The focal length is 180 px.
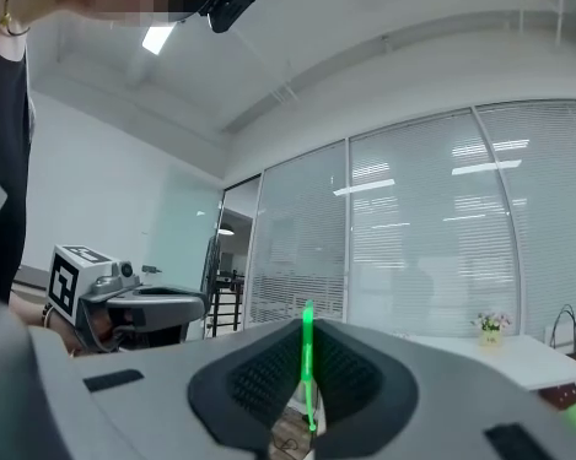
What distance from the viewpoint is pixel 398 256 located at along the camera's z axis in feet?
3.342

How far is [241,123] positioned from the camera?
8.960ft

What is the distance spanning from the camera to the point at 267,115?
2.463m

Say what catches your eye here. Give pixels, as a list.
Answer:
- stick (306, 367)

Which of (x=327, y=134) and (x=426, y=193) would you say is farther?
(x=327, y=134)

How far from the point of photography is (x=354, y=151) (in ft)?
4.652

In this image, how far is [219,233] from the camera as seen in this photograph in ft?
7.981

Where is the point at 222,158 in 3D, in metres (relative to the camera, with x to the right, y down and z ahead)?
(-1.000, -1.077, 2.677)

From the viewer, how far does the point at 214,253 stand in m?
1.489

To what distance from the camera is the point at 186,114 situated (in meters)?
2.300

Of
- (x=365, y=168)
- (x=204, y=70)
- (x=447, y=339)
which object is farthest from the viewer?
(x=204, y=70)

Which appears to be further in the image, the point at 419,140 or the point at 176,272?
the point at 176,272

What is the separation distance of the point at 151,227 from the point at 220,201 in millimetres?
965

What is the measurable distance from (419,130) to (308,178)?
0.993 metres

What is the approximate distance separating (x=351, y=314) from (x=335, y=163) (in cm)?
118.5

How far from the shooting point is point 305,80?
198.8 cm

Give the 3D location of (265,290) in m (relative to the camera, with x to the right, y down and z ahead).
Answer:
(-0.198, 0.525, 1.579)

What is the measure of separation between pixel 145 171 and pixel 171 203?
19.33 inches
